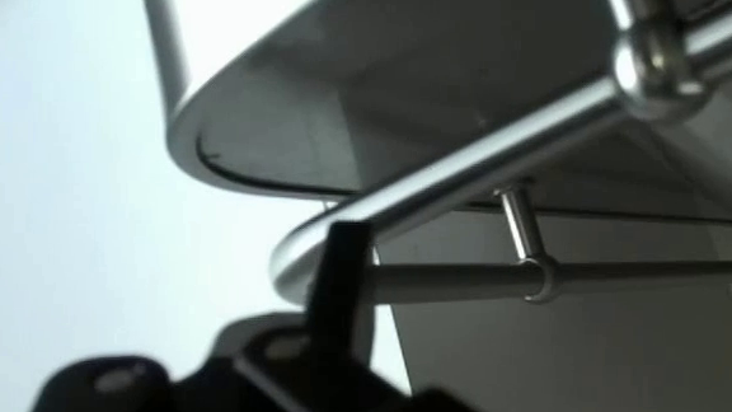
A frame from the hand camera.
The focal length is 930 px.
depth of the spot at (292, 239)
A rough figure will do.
0.18 metres
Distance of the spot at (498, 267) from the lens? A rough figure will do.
0.26 metres
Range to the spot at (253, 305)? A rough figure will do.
0.40 metres
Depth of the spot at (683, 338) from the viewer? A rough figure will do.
0.52 metres
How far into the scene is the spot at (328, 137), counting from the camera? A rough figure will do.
0.21 metres
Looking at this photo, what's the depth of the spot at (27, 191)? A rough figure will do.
0.54 metres
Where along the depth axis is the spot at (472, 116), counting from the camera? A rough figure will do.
0.22 metres
